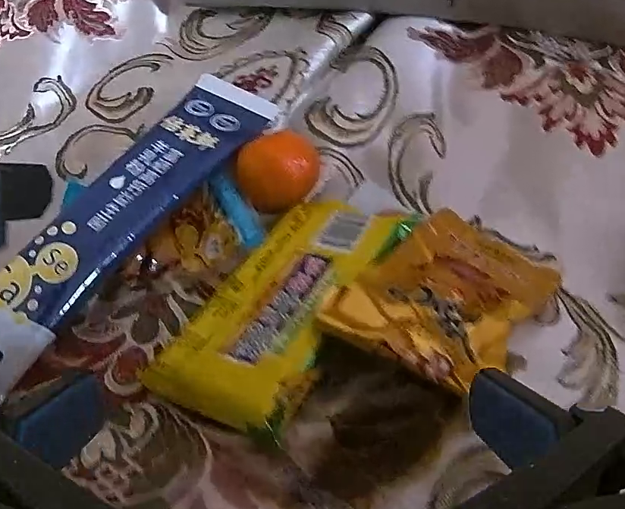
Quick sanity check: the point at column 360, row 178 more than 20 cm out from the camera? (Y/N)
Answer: Y.
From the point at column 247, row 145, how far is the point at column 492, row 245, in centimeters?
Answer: Roughly 11.1 cm.
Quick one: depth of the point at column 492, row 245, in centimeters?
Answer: Roughly 22.9 cm.
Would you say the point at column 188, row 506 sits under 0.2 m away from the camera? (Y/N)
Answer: Y.
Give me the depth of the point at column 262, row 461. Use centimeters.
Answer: Roughly 15.7 cm.
